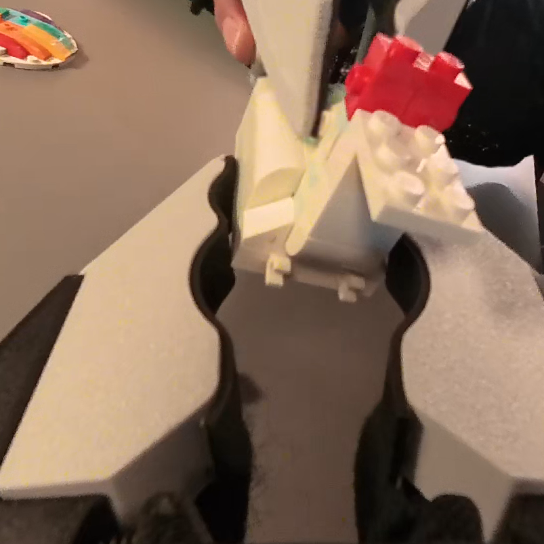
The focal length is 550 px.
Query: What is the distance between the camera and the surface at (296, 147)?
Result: roughly 0.106 metres
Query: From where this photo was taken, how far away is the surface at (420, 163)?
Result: roughly 0.080 metres
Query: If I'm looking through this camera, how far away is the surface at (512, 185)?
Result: roughly 0.382 metres
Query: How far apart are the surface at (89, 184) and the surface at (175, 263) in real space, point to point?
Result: roughly 0.164 metres
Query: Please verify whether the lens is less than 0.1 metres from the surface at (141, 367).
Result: yes
